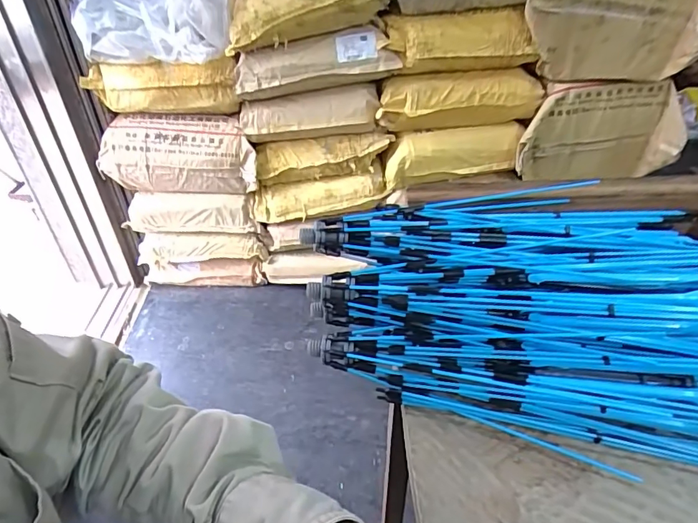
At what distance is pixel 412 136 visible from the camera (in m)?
1.349

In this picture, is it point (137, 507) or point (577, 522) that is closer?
point (137, 507)

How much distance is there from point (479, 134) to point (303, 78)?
513mm

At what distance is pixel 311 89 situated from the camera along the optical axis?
1.262m

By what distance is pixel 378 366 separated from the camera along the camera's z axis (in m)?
0.357

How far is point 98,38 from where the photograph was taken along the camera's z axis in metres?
1.079

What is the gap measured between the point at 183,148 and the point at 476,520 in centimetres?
124.7

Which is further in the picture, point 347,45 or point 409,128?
point 409,128

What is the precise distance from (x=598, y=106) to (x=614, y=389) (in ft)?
3.826

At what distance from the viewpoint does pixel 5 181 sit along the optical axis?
1787mm

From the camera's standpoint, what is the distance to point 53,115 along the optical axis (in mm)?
1238

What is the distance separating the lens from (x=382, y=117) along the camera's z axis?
50.77 inches

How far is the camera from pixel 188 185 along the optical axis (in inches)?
53.78

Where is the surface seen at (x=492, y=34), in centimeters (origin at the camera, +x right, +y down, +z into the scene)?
(34.8, -56.2, 122.0)

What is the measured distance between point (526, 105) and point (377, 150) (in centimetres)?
40.2

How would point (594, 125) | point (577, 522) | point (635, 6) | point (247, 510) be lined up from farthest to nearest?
point (594, 125) > point (635, 6) > point (577, 522) > point (247, 510)

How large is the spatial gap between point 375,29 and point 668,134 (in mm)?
824

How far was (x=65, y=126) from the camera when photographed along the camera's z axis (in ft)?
4.143

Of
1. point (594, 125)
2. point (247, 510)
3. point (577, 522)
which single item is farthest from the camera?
point (594, 125)

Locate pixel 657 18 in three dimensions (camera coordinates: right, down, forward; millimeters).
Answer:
(694, -551, 1162)

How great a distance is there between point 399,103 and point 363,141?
5.49 inches

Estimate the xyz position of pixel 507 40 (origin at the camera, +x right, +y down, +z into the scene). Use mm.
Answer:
(381, -542, 1211)

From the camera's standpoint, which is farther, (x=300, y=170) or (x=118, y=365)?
(x=300, y=170)
